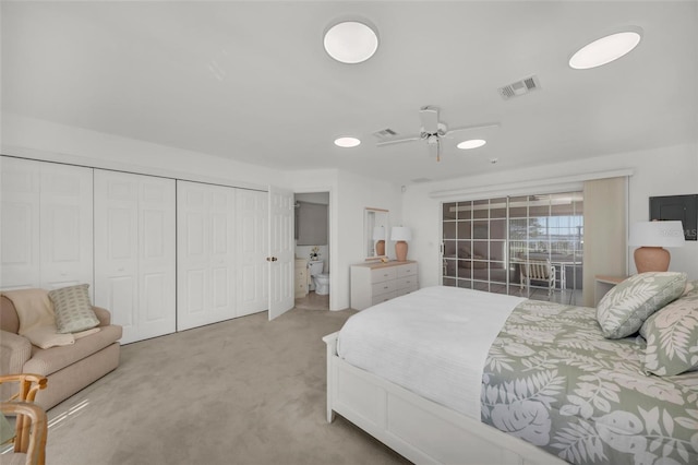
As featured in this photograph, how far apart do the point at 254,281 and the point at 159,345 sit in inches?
59.5

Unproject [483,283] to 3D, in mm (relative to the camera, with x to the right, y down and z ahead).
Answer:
(2731, 1028, 5152)

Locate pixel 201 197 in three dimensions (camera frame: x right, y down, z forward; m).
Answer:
(-2.14, -0.51, 3.68)

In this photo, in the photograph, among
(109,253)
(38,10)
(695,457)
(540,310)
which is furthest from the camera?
(109,253)

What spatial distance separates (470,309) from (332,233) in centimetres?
282

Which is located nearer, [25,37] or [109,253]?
[25,37]

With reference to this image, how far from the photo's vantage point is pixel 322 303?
4.85 meters

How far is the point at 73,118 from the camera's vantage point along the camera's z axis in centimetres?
254

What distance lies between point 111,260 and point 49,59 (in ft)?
6.84

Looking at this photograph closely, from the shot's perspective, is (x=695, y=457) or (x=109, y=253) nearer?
(x=695, y=457)

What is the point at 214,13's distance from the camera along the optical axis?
4.29 ft

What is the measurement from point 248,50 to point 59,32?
1056mm

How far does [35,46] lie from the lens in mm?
1581

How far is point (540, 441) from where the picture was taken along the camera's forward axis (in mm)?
1064

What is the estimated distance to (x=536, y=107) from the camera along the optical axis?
2.30 meters

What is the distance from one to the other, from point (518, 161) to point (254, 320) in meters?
4.77

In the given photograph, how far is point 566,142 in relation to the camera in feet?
10.4

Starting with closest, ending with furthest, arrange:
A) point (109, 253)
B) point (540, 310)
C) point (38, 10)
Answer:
point (38, 10), point (540, 310), point (109, 253)

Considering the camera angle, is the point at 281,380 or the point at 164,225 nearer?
the point at 281,380

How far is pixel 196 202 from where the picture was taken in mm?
3637

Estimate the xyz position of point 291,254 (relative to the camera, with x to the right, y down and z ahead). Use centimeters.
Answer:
(-105, 41, 465)

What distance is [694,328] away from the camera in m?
1.09

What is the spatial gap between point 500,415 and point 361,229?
3.88 m
